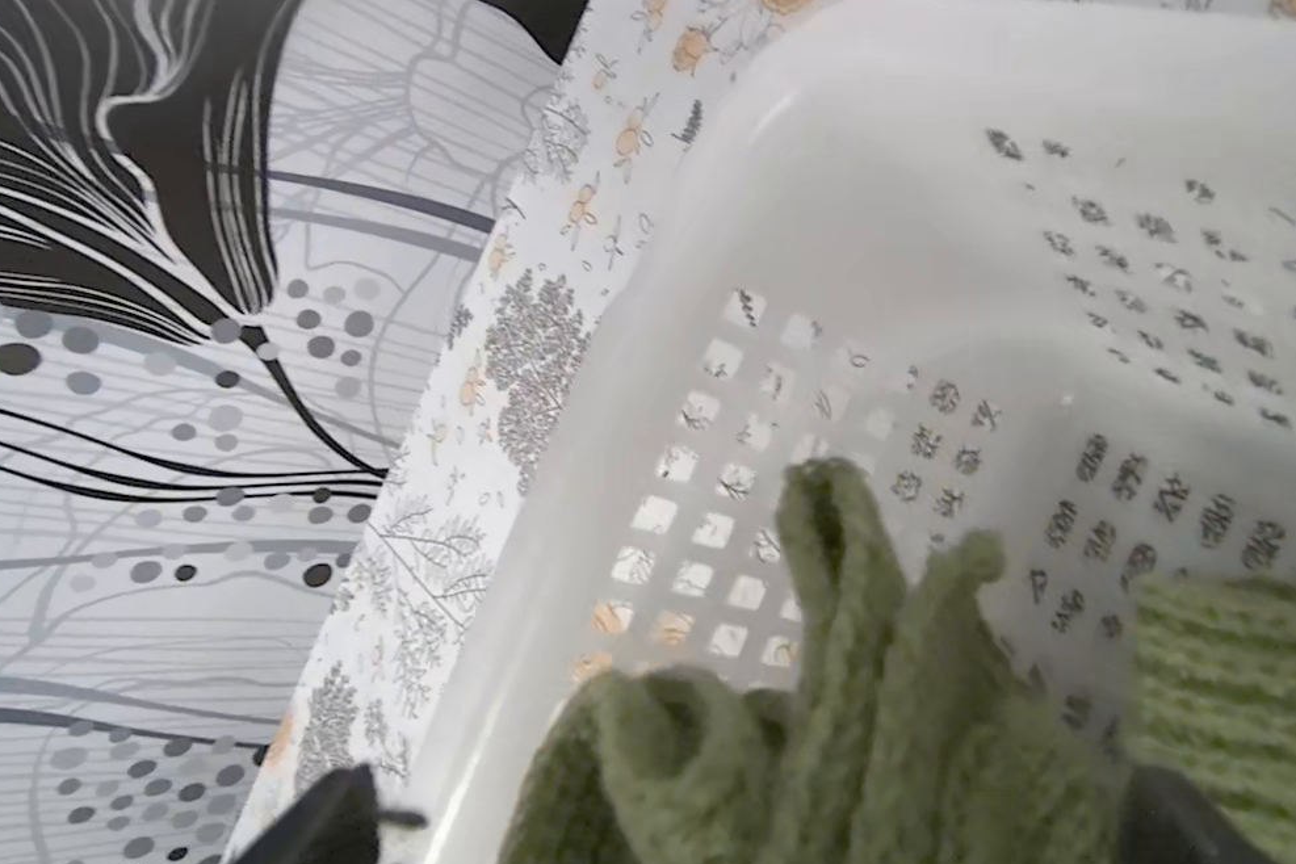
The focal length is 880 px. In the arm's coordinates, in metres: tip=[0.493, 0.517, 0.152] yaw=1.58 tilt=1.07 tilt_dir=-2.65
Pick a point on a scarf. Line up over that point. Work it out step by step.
Scarf: pixel (865, 826)
Spot straight below the gripper: (1148, 788)
Gap right in the picture ≈ -0.012 m
Gap up in the picture ≈ -0.003 m
Picture right, in the arm's axes = (cos(yaw), sin(yaw)) = (cos(1.58), sin(1.58)) = (-0.009, 1.000)
Picture up, in the arm's axes = (-sin(yaw), cos(yaw)) = (-1.000, -0.009)
Move = gap right × picture right + gap up × picture up = -0.012 × (-0.009, 1.000) + (-0.003) × (-1.000, -0.009) = (0.003, -0.012) m
New position = tip + move = (0.493, 0.517) + (0.003, -0.012) = (0.496, 0.505) m
Distance to move = √(0.003² + (-0.012)²) = 0.012 m
Lined up already (within 0.02 m)? 0.012 < 0.02, so yes
